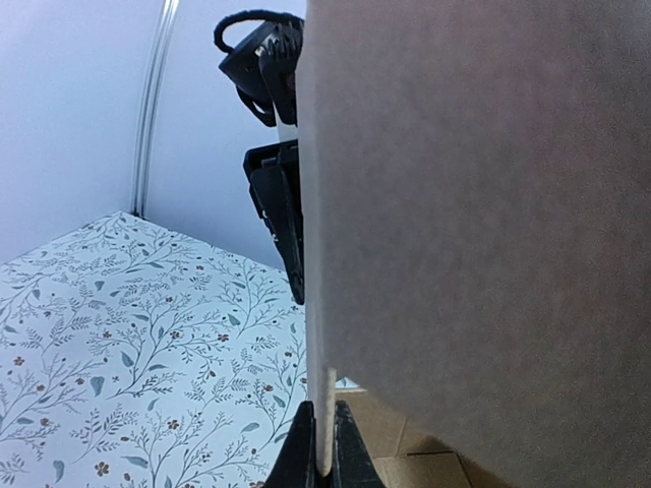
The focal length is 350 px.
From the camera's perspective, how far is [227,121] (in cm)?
73.4

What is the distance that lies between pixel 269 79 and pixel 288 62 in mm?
14

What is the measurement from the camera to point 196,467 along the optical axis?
0.303 m

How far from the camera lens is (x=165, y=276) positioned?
0.609m

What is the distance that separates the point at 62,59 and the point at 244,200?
1.669ft

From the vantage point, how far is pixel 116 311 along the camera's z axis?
1.570 ft

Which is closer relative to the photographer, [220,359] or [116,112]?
[220,359]

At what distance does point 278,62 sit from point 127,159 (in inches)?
30.87

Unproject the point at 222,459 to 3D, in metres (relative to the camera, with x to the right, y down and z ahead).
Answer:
(-0.112, 0.247, 0.323)

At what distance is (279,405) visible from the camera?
1.380ft

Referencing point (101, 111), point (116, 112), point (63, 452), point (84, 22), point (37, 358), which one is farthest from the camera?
point (116, 112)

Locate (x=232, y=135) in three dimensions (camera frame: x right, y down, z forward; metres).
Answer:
(-0.203, -0.232, 0.742)

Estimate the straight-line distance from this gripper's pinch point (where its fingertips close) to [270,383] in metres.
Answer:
0.396

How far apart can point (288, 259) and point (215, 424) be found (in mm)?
302

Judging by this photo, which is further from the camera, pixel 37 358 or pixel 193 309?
pixel 193 309

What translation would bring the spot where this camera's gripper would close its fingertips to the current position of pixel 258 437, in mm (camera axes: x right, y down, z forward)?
(-77, 187, 273)

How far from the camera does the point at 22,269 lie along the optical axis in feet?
1.545

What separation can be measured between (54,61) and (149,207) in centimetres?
48.0

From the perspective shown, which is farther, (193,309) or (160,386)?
(193,309)

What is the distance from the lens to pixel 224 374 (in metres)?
0.442

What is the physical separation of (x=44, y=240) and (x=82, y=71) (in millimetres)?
352

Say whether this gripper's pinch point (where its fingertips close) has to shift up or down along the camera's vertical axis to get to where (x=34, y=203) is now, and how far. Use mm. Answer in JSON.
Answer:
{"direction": "up", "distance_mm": 120}

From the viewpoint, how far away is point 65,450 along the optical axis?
0.253 meters

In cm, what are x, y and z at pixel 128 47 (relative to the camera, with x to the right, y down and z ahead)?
(-43.6, -43.0, 61.4)

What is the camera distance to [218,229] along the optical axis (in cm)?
82.5

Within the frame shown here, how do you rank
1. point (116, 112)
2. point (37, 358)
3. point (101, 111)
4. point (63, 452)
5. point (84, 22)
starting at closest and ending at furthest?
point (63, 452) → point (37, 358) → point (84, 22) → point (101, 111) → point (116, 112)
